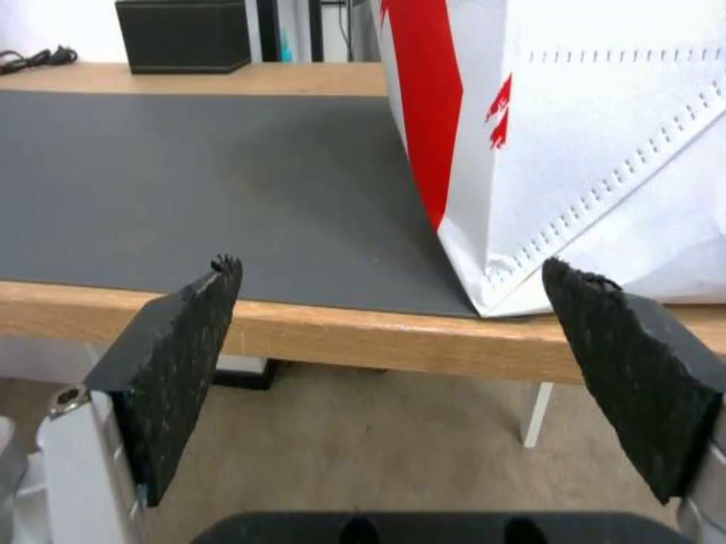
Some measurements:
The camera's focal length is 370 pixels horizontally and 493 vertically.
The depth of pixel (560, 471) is 1.03 m.
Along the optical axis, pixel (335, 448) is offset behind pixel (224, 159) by 0.68 m.
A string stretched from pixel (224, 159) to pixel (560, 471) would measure 1.07 m.
